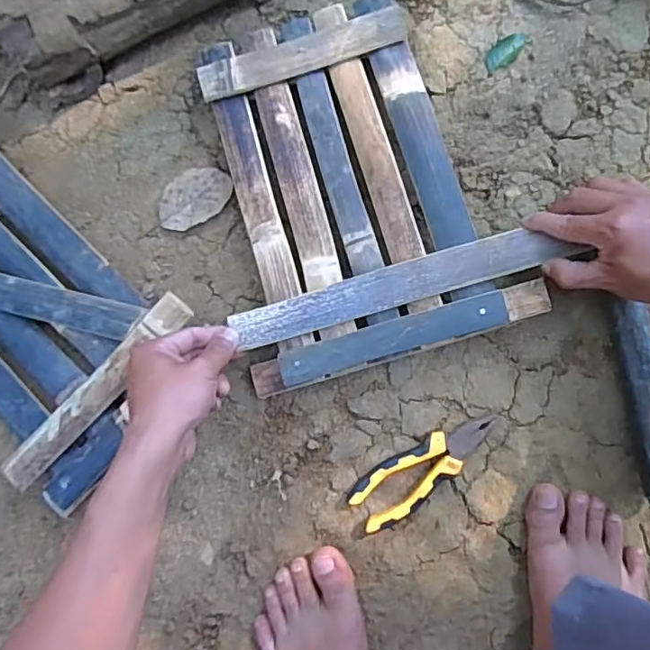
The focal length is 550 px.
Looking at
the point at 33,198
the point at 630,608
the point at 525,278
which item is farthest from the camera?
the point at 33,198

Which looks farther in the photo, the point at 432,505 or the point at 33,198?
the point at 33,198

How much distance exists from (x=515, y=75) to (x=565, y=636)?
0.50 meters

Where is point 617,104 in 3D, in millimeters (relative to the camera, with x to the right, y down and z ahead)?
(299, -225, 521)

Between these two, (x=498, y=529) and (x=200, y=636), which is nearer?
(x=498, y=529)

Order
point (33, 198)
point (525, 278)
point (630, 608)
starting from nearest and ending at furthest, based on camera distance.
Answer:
point (630, 608) < point (525, 278) < point (33, 198)

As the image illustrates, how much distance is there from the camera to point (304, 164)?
0.53 m

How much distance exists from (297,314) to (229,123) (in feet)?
0.67

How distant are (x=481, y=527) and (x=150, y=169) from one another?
0.49 meters

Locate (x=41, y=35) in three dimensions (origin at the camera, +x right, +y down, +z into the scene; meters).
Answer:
(-0.258, -0.269, 0.517)

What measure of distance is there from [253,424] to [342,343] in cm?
12.6

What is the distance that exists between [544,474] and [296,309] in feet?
0.92

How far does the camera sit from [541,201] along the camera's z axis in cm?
52.3

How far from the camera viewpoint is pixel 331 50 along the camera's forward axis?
0.52m

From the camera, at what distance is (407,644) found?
525mm

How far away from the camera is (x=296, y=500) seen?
538 millimetres

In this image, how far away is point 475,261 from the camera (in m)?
0.48

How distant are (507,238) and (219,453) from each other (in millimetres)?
351

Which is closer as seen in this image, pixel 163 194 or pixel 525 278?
pixel 525 278

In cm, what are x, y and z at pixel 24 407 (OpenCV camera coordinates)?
(-28.9, 7.8, 57.0)

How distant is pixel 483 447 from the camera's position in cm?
51.7

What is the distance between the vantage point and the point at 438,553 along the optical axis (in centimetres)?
52.1

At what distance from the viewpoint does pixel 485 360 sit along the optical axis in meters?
0.52
